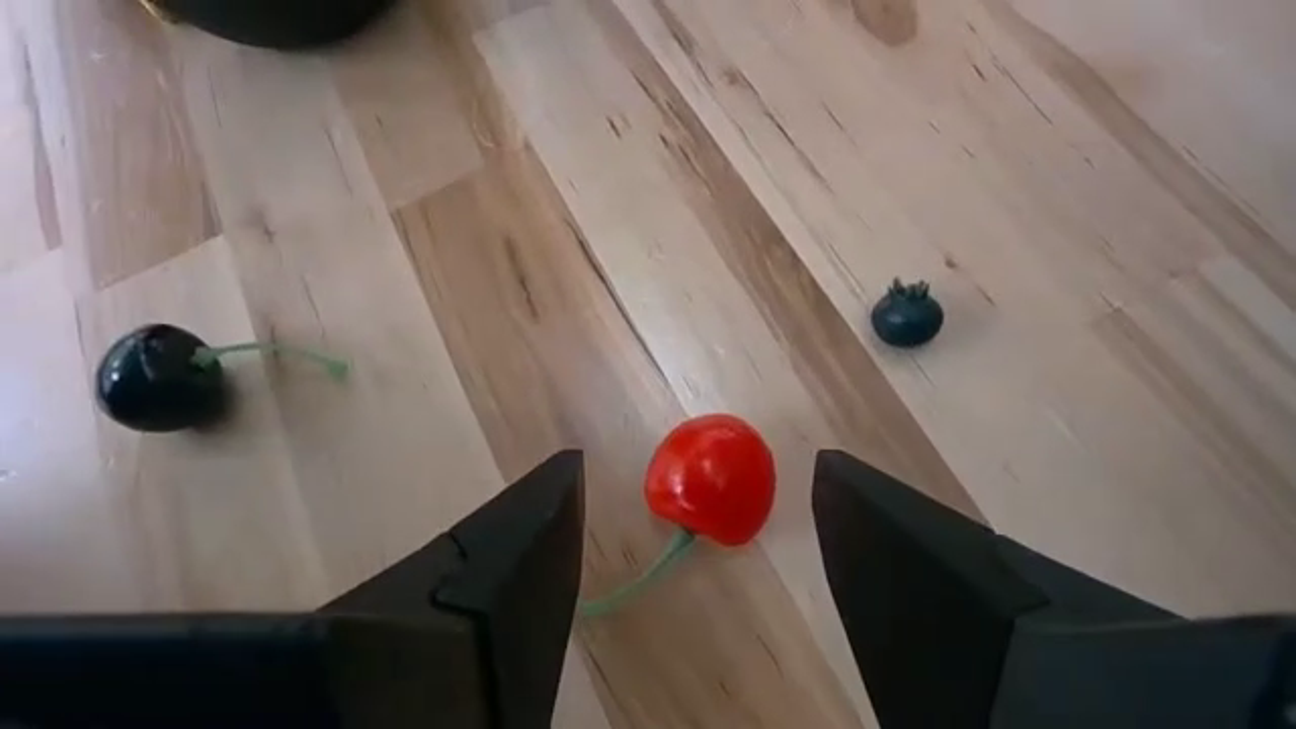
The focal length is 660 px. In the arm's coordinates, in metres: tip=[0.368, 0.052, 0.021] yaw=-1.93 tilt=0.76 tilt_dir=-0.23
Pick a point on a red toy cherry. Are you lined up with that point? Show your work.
Red toy cherry: at (709, 480)
Where the gripper would land, going straight down: (716, 505)
Offset right in the picture ≈ -0.002 m
Offset up in the picture ≈ 0.005 m
Picture right, in the arm's axes = (cos(yaw), sin(yaw)) = (cos(-1.93), sin(-1.93)) = (-0.352, -0.936)
Picture up, in the arm's axes = (-sin(yaw), cos(yaw)) = (0.936, -0.352)
Move = offset right · picture right + offset up · picture up = -0.002 · (-0.352, -0.936) + 0.005 · (0.936, -0.352) = (0.005, 0.000) m
Goal = tip + move = (0.368, 0.052) + (0.005, 0.000) = (0.373, 0.052) m
Distance to move = √(0.005² + 0.000²) = 0.005 m
Lined up (within 0.02 m)? 0.005 < 0.02, so yes
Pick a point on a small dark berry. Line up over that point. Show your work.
Small dark berry: at (910, 312)
Where the gripper would land, going straight down: (716, 505)
Offset right in the picture ≈ 0.044 m
Offset up in the picture ≈ 0.043 m
Picture right, in the arm's axes = (cos(yaw), sin(yaw)) = (cos(-1.93), sin(-1.93)) = (-0.352, -0.936)
Picture up, in the arm's axes = (-sin(yaw), cos(yaw)) = (0.936, -0.352)
Move = offset right · picture right + offset up · picture up = 0.044 · (-0.352, -0.936) + 0.043 · (0.936, -0.352) = (0.025, -0.056) m
Goal = tip + move = (0.368, 0.052) + (0.025, -0.056) = (0.393, -0.004) m
Distance to move = √(0.025² + (-0.056)²) = 0.061 m
Lined up before moving (within 0.02 m)? 0.061 ≥ 0.02, so no
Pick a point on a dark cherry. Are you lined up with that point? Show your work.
Dark cherry: at (160, 379)
Where the gripper would land, going straight down: (716, 505)
Offset right in the picture ≈ -0.126 m
Offset up in the picture ≈ 0.031 m
Picture right, in the arm's axes = (cos(yaw), sin(yaw)) = (cos(-1.93), sin(-1.93)) = (-0.352, -0.936)
Picture up, in the arm's axes = (-sin(yaw), cos(yaw)) = (0.936, -0.352)
Move = offset right · picture right + offset up · picture up = -0.126 · (-0.352, -0.936) + 0.031 · (0.936, -0.352) = (0.073, 0.107) m
Goal = tip + move = (0.368, 0.052) + (0.073, 0.107) = (0.441, 0.159) m
Distance to move = √(0.073² + 0.107²) = 0.130 m
Lined up (within 0.02 m)? 0.130 ≥ 0.02, so no
